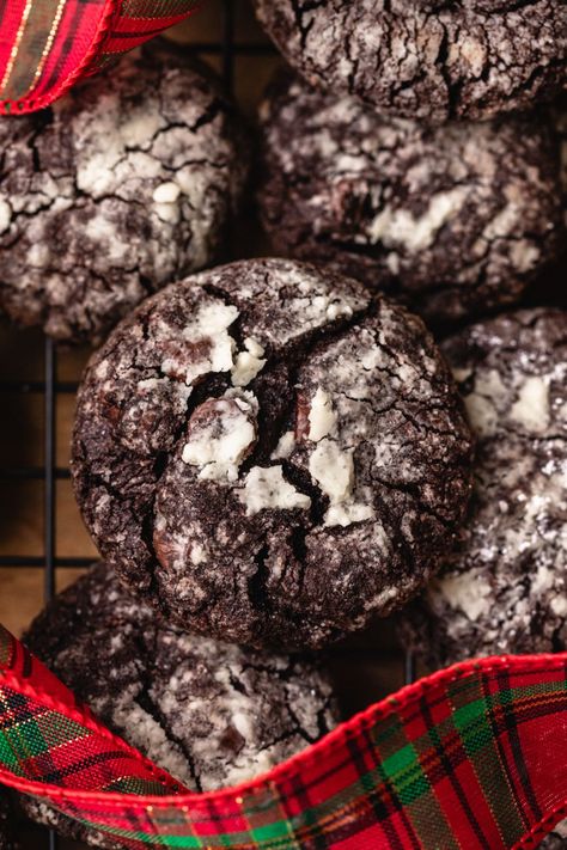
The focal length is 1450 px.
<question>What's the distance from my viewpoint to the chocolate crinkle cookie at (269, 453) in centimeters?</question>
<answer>24.5</answer>
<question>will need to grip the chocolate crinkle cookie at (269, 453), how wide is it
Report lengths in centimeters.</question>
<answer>6.8</answer>
